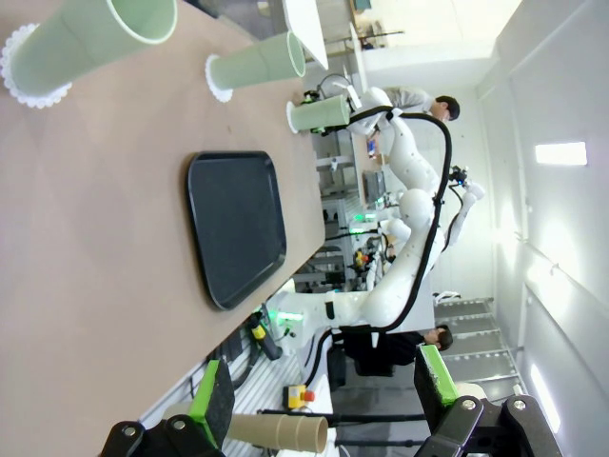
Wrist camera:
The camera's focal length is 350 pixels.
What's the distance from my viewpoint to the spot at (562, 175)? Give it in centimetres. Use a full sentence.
Along the camera's viewing axis, the spot at (562, 175) is 260.1 centimetres out.
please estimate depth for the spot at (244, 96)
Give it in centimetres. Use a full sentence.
Measured from the camera, the spot at (244, 96) is 70.9 centimetres away.
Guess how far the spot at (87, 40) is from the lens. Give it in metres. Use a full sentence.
The spot at (87, 40) sits 0.192 metres from the camera.
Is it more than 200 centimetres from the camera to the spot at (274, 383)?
no
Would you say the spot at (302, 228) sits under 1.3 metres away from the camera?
yes
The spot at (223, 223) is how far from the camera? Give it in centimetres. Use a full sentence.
From where the picture was taken, the spot at (223, 223) is about 59.3 centimetres away.
